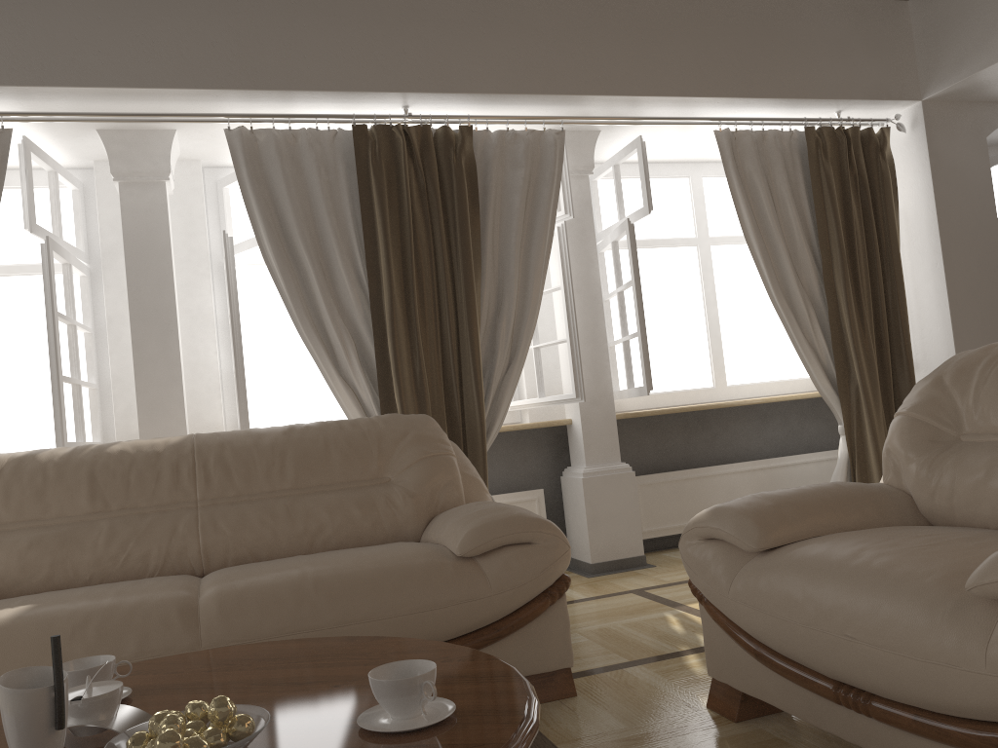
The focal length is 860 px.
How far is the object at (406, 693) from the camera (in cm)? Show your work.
Edge pixels: (371, 688), (435, 688)
Physical size ≈ 9.7 cm
Size in the image = 435 - 371 = 64 px
Distance = focal length · physical size / size in the image = 860 · 9.7 / 64 = 130.3 cm
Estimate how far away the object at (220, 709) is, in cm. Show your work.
Edge pixels: (221, 695), (221, 728)
Physical size ≈ 4.8 cm
Size in the image = 728 - 695 = 33 px
Distance = focal length · physical size / size in the image = 860 · 4.8 / 33 = 125.1 cm
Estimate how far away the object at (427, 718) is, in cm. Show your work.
Edge pixels: (357, 723), (455, 710)
Physical size ≈ 15.0 cm
Size in the image = √((455 - 357)² + (723 - 710)²) = 99 px
Distance = focal length · physical size / size in the image = 860 · 15.0 / 99 = 130.3 cm
